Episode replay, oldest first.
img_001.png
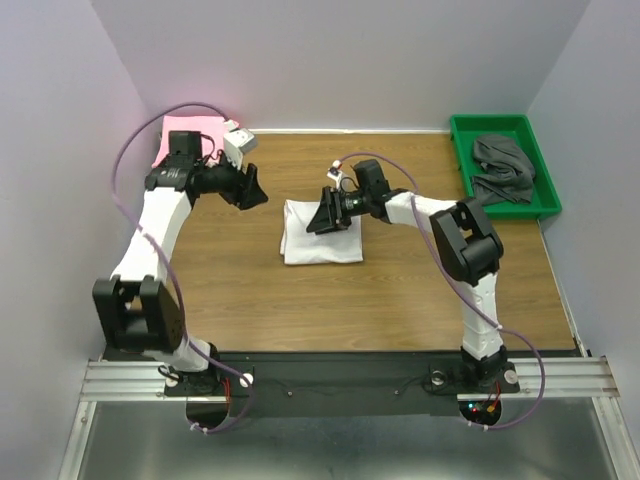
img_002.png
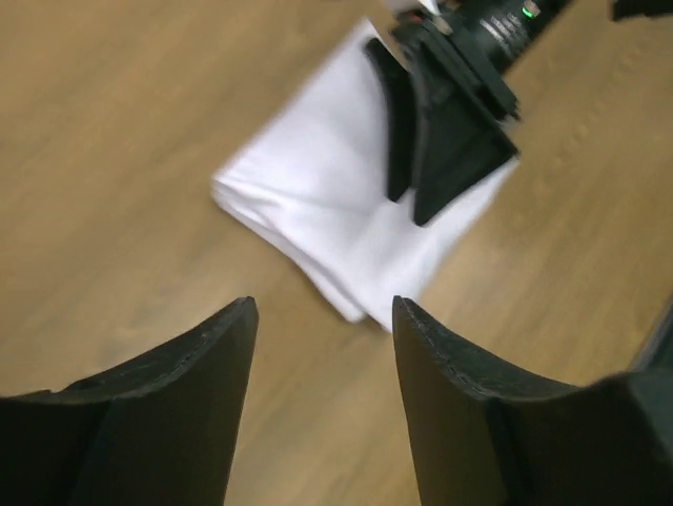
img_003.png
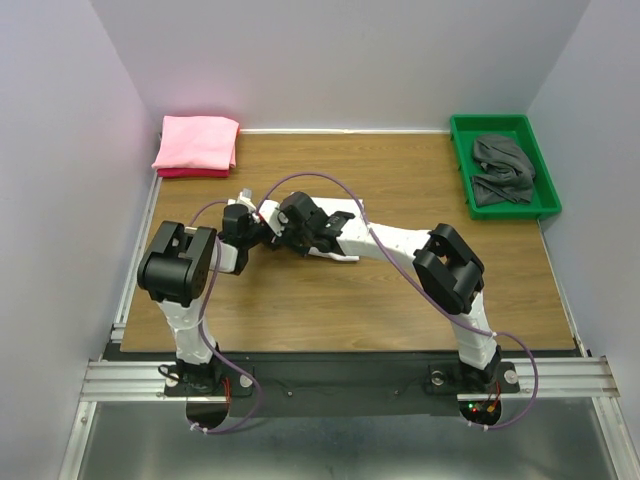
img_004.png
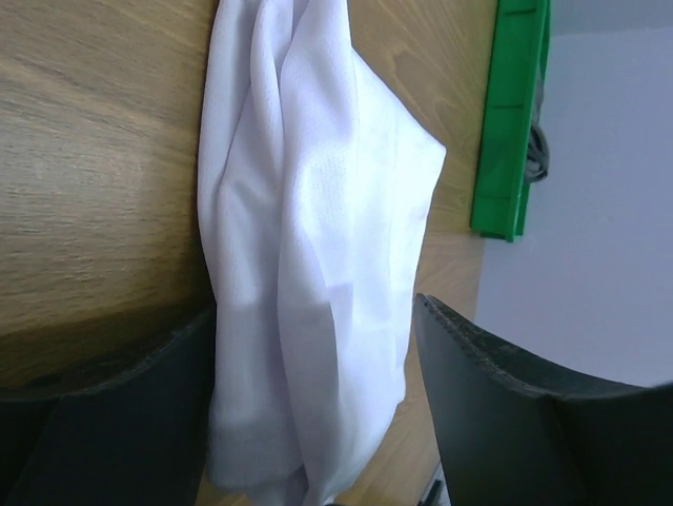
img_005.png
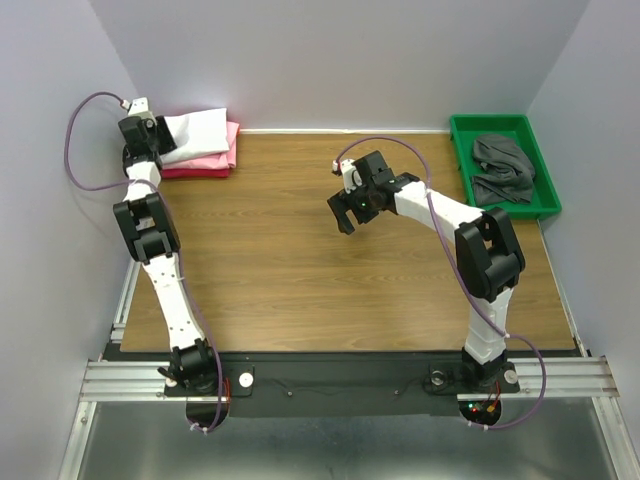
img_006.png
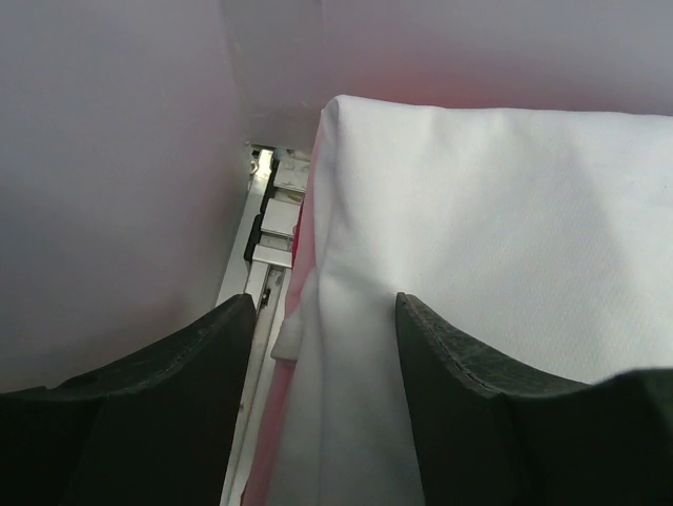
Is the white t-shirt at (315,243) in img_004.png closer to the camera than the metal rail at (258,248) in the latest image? Yes.
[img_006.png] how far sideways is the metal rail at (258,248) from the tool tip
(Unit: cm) Left 3.8 centimetres.
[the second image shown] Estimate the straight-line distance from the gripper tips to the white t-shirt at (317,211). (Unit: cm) Roughly 19.7 centimetres.
